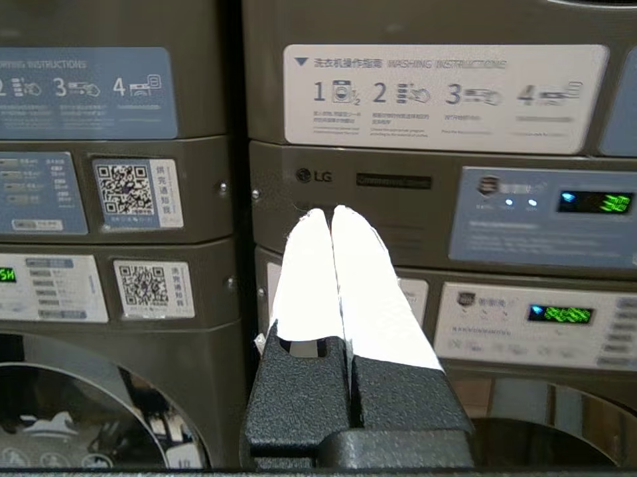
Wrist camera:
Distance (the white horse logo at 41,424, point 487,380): 705 mm.
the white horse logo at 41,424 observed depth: 698 mm.
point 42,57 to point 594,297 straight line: 649 mm.
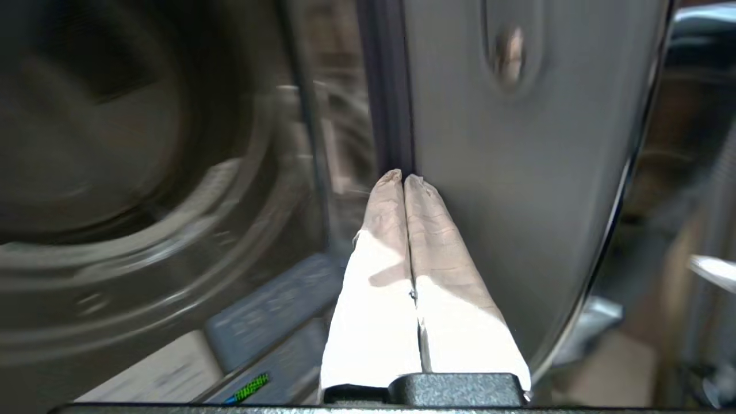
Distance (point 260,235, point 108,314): 194 mm.
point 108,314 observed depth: 429 mm.
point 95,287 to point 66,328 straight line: 49 mm.
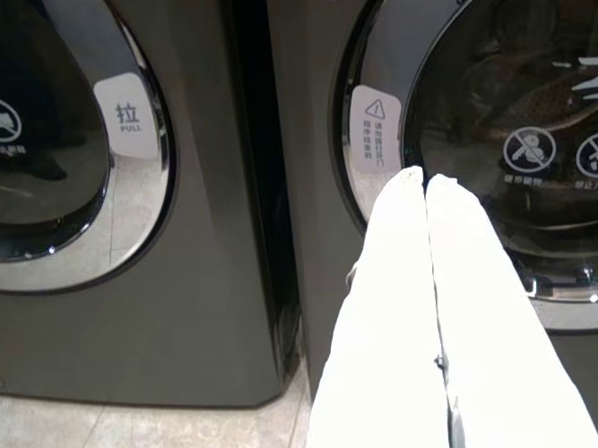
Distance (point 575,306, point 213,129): 480 mm.
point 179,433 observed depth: 995 mm.
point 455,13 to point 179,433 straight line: 793 mm.
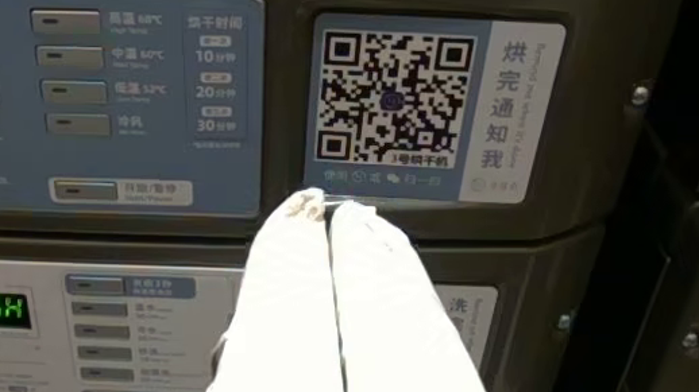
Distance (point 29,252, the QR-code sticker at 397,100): 186 mm.
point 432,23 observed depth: 365 mm.
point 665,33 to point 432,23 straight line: 108 mm.
